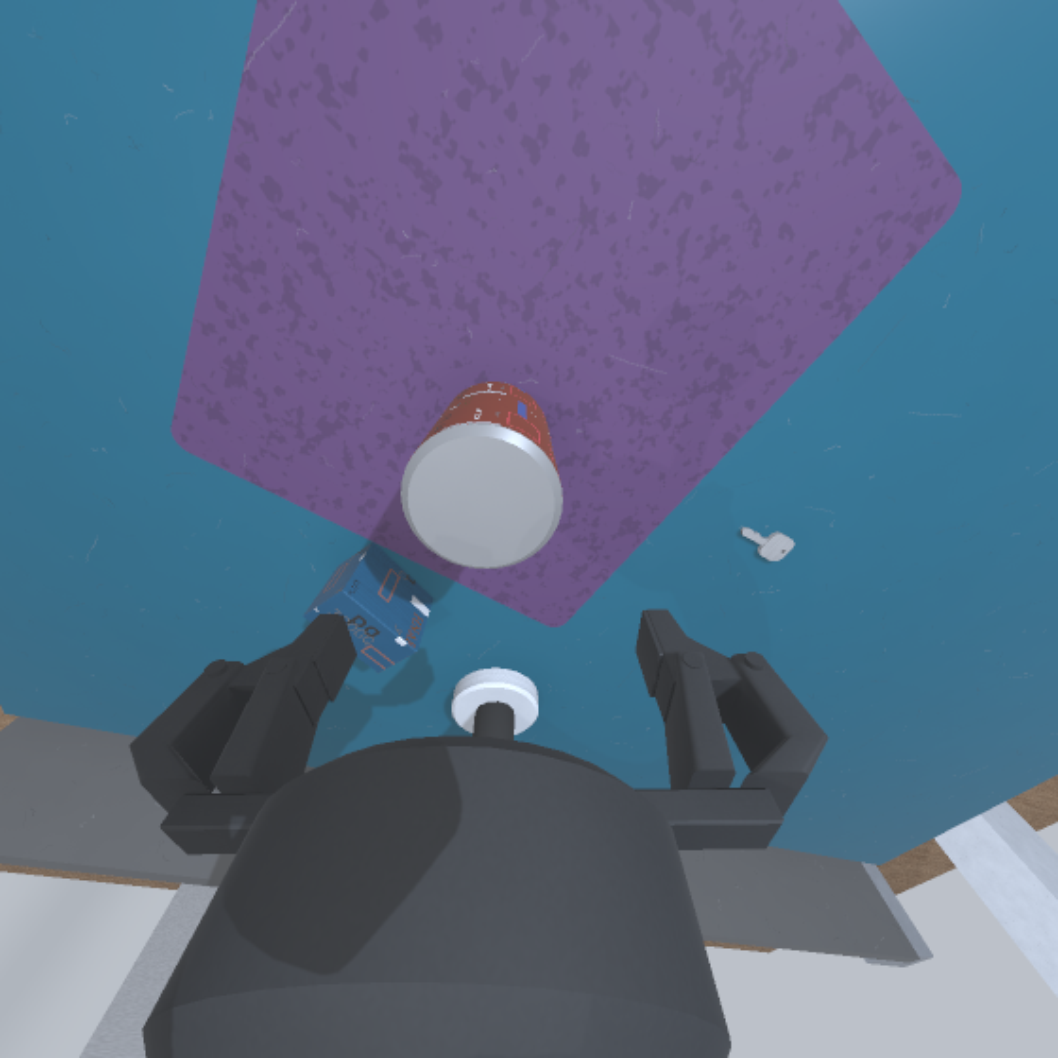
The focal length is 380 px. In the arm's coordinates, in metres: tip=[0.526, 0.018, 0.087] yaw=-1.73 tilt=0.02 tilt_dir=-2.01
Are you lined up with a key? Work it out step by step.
Key: at (769, 545)
Going straight down, the gripper lands at: (503, 523)
Error right in the image ≈ 0.210 m
Error up in the image ≈ -0.086 m
Image right, in the arm's axes = (cos(yaw), sin(yaw)) = (cos(-1.73), sin(-1.73)) = (-0.159, -0.987)
Image up, in the arm's axes = (-sin(yaw), cos(yaw)) = (0.987, -0.159)
Move = error right × image right + error up × image up = 0.210 × (-0.159, -0.987) + (-0.086) × (0.987, -0.159) = (-0.118, -0.194) m
Goal = tip + move = (0.526, 0.018) + (-0.118, -0.194) = (0.408, -0.176) m
Length of the move = √((-0.118)² + (-0.194)²) = 0.227 m
Lined up (within 0.02 m)? 0.227 ≥ 0.02, so no
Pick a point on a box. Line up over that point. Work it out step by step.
Box: at (376, 607)
Going straight down, the gripper lands at: (503, 523)
Error right in the image ≈ -0.098 m
Error up in the image ≈ -0.099 m
Image right, in the arm's axes = (cos(yaw), sin(yaw)) = (cos(-1.73), sin(-1.73)) = (-0.159, -0.987)
Image up, in the arm's axes = (-sin(yaw), cos(yaw)) = (0.987, -0.159)
Move = error right × image right + error up × image up = -0.098 × (-0.159, -0.987) + (-0.099) × (0.987, -0.159) = (-0.082, 0.112) m
Goal = tip + move = (0.526, 0.018) + (-0.082, 0.112) = (0.444, 0.130) m
Length of the move = √((-0.082)² + 0.112²) = 0.139 m
Lined up before moving (within 0.02 m)? 0.139 ≥ 0.02, so no
